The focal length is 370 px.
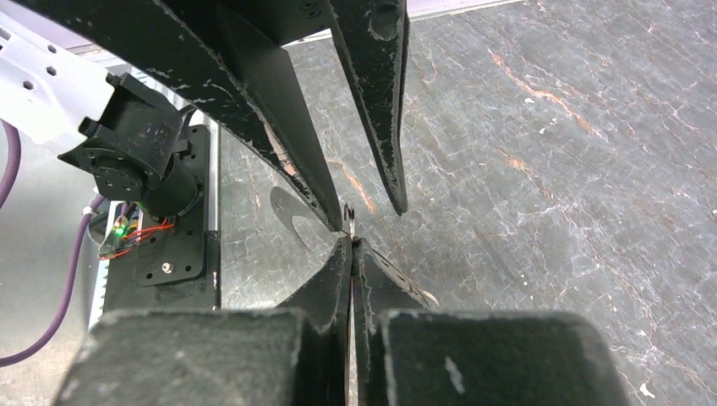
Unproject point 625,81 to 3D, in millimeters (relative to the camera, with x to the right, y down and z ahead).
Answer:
(328, -150, 443)

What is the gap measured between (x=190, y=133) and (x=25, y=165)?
8.52 inches

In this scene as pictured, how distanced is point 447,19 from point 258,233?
1.315 ft

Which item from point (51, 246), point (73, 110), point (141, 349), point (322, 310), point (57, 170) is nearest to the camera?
point (141, 349)

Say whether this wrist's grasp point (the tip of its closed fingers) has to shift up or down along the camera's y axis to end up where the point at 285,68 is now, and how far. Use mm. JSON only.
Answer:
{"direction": "up", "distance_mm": 69}

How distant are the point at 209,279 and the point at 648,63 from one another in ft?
1.90

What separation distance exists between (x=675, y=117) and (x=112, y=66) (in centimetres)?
73.8

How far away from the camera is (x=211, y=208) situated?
0.41 metres

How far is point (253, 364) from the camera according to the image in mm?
31

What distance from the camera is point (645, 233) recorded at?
1.161 feet

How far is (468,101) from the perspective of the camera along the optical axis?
448mm

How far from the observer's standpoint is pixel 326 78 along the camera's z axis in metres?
0.49

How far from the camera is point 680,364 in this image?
0.986ft

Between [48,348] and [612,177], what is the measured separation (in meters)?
0.59

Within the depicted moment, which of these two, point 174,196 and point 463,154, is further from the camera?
point 463,154

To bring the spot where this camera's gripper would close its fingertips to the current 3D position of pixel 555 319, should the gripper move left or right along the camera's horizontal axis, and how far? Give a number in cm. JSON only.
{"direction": "right", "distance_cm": 2.0}

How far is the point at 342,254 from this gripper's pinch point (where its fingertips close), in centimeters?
2.8

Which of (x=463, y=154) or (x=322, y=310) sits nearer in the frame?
(x=322, y=310)

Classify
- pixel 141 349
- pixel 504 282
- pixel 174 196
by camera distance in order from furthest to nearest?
pixel 174 196 > pixel 504 282 > pixel 141 349

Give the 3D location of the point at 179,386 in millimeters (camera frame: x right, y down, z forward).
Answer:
(-15, 15, 30)

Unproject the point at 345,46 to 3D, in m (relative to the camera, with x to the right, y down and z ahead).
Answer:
(-0.003, -0.040, 0.092)

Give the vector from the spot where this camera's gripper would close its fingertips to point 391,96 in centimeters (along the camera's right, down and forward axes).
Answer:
(1.2, -4.8, -4.3)

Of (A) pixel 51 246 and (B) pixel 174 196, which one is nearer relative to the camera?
(B) pixel 174 196

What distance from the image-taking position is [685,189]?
0.37 meters

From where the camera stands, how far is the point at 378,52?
95mm

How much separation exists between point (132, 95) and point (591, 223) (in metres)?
0.44

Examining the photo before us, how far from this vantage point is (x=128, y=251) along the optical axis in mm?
379
